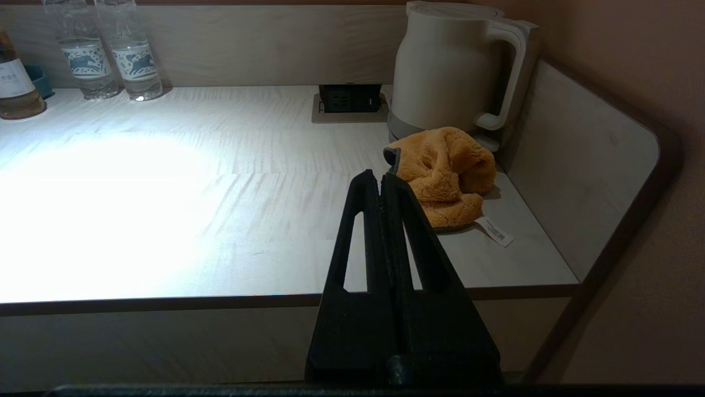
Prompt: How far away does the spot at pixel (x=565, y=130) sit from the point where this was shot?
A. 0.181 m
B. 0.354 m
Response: B.

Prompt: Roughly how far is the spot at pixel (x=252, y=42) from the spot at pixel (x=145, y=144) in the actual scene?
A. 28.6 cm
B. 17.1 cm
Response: A.

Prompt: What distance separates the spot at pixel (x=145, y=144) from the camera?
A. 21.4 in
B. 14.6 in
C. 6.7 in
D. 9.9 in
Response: A.

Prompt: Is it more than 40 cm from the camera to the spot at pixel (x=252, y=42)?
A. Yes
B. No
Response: A.

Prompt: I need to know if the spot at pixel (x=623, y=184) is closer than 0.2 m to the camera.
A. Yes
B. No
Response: B.

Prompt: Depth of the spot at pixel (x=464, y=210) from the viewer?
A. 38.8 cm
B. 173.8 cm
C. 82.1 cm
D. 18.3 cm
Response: A.

